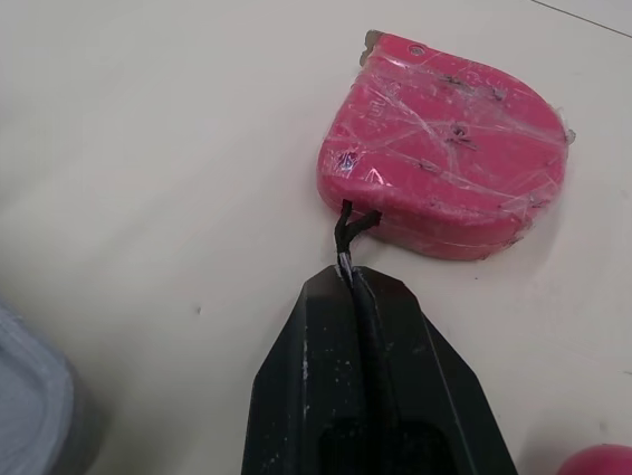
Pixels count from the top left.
Determine whether the pink tape measure located at (448, 160) is located at a distance greater than 20 cm from the camera. Yes or no? Answer: no
How distant is the pink tape measure located at (448, 160) from the spot at (3, 209)? Answer: 10.8 cm
Say the depth of the spot at (265, 368). Answer: 7.2 cm
From the viewpoint of this shot, is the spot at (522, 361) under 4 cm away? Yes or no? Answer: no
What distance separates the spot at (523, 333) from the camera? Answer: 9.6 cm
